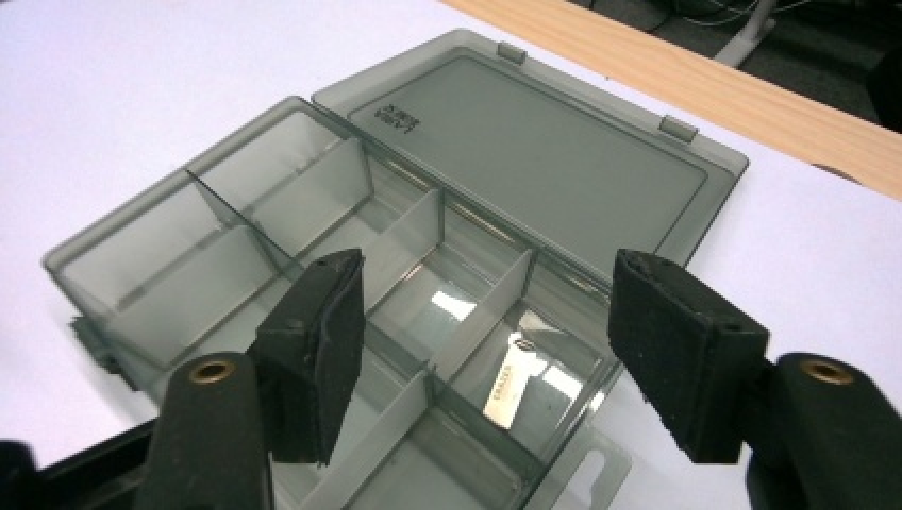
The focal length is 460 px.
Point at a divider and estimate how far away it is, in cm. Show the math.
Pixel: (505, 292)
Opposite edges: (436, 374), (530, 262)
Span in pixels = √((530 − 436)² + (374 − 262)²) = 146 px
True span ≈ 5.8 cm
Depth = focal length × true span ÷ span in pixels = 460 × 5.8 ÷ 146 = 18.3 cm
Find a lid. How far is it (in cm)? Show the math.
Pixel: (609, 179)
Opposite edges: (388, 61), (702, 231)
Span in pixels = √((702 − 388)² + (231 − 61)²) = 357 px
True span ≈ 19.7 cm
Depth = focal length × true span ÷ span in pixels = 460 × 19.7 ÷ 357 = 25.4 cm
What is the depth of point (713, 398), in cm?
6.9
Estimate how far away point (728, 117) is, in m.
0.30
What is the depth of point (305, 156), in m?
0.25
